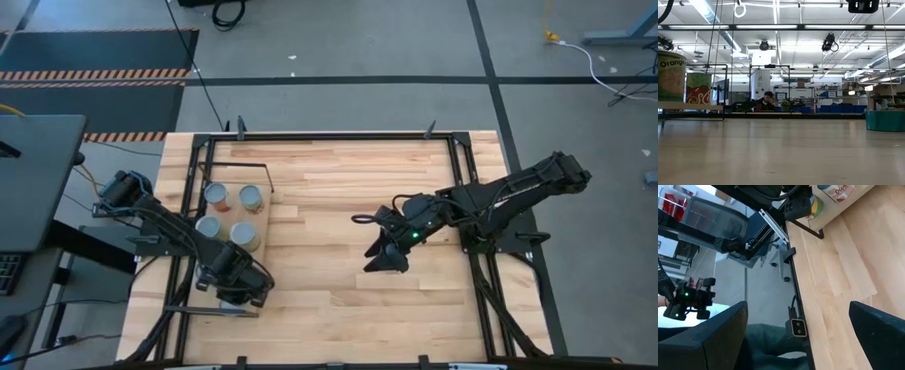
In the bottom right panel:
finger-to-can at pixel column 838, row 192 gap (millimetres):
350
